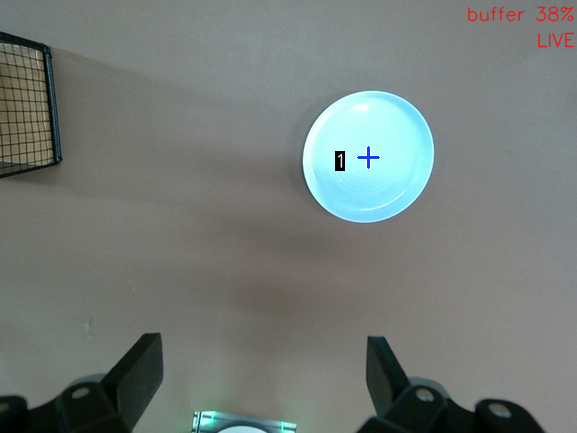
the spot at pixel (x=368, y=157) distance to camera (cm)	51
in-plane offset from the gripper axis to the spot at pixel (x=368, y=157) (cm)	right 13, then up 11
